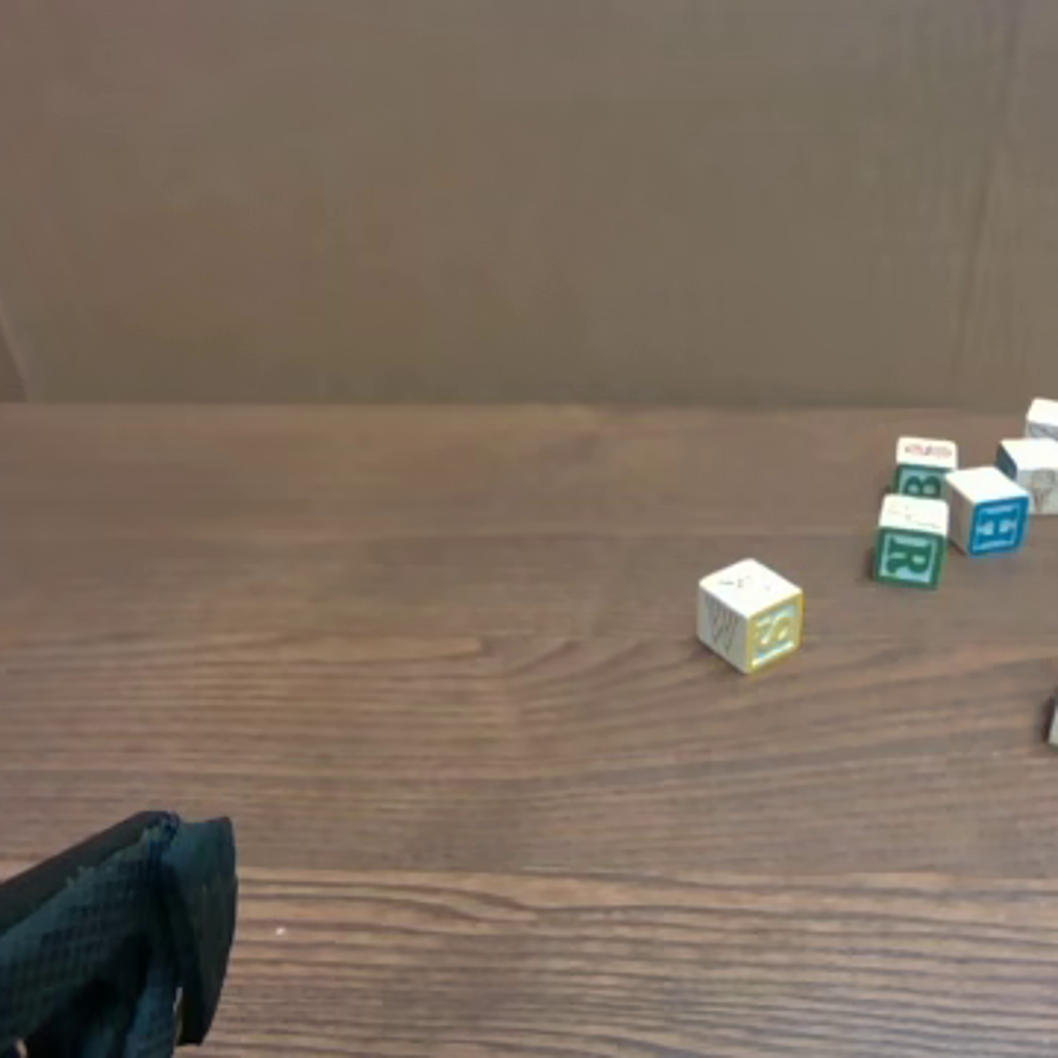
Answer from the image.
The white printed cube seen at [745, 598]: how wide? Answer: 0.048 metres
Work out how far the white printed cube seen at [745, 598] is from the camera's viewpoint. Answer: 0.380 metres
